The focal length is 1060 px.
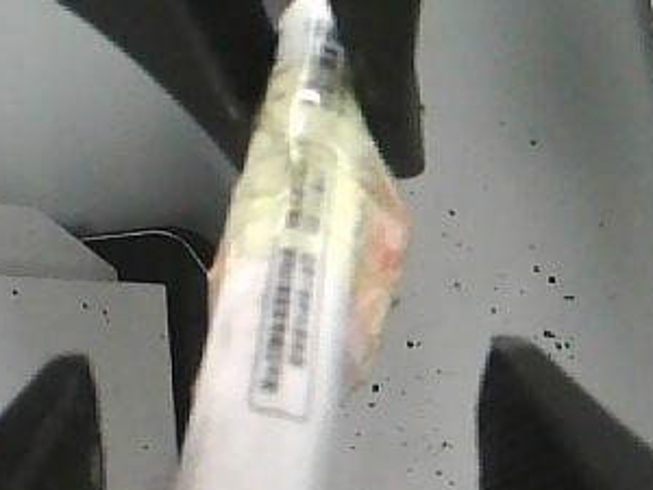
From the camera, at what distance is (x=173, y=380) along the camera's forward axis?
93.5 centimetres

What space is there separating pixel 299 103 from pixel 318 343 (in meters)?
0.04

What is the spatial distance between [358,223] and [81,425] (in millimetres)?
42

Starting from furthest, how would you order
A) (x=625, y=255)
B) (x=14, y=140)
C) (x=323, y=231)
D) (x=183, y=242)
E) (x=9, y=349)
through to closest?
(x=14, y=140) > (x=625, y=255) > (x=183, y=242) > (x=9, y=349) > (x=323, y=231)

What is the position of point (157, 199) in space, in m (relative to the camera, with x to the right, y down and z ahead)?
(-0.181, -0.049, 1.140)

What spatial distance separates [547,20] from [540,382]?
110.0cm

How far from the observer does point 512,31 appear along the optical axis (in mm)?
1152

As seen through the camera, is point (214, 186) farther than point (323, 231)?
Yes

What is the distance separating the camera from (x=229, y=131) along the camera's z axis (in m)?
0.15

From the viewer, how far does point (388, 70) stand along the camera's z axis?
5.56 inches

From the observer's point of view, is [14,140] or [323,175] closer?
[323,175]

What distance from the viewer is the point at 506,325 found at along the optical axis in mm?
1089

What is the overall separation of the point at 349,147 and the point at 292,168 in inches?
0.43

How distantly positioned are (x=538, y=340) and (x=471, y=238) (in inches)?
4.76

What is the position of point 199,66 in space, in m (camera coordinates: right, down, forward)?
(-0.017, -0.024, 0.140)

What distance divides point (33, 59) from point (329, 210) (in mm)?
1128

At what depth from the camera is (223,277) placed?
0.398 ft

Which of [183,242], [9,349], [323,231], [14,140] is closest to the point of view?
[323,231]

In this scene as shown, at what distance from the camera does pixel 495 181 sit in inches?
44.09

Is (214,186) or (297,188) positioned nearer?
(297,188)

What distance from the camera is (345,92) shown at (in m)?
0.15

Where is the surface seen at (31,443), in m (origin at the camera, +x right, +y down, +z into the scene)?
(-0.025, 0.017, 0.093)

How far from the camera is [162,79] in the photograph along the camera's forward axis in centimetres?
14.3
